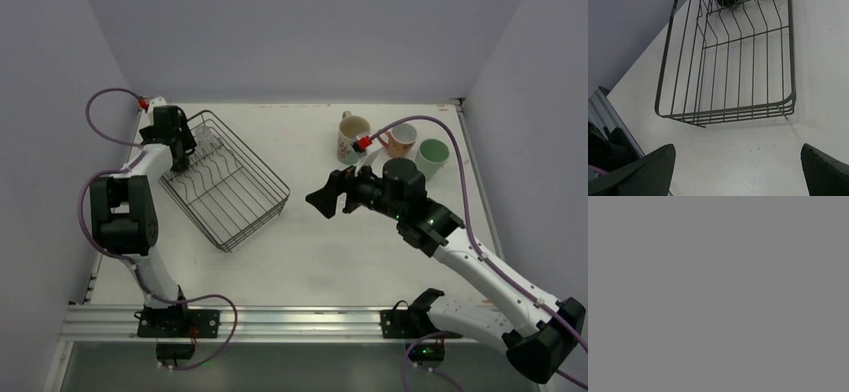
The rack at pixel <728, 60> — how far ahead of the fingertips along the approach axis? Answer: 13.9 inches more.
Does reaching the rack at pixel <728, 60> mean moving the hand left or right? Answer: My answer: left.
